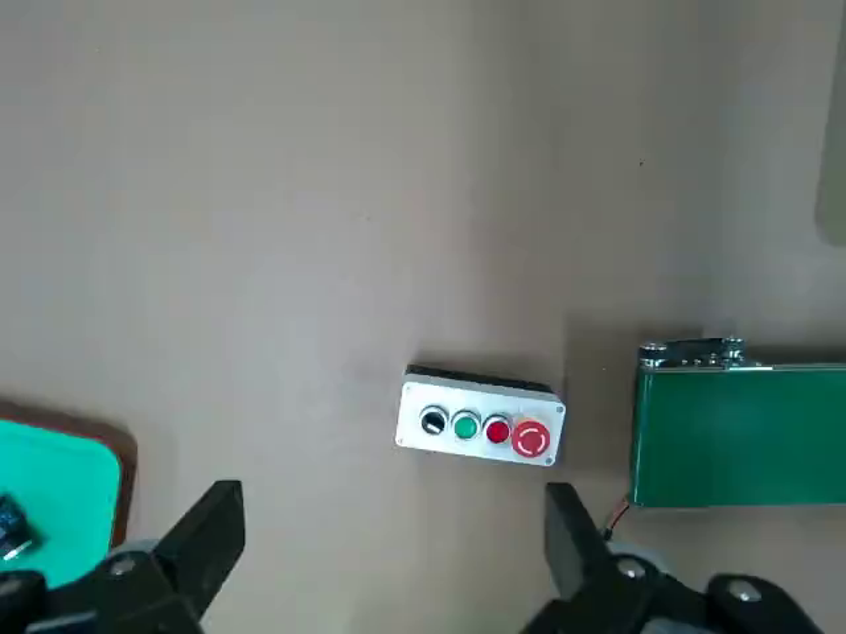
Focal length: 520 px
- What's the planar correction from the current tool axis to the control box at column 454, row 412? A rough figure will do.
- 1 inch to the right / 3 inches down
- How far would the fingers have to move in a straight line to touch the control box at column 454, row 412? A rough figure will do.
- 15 inches
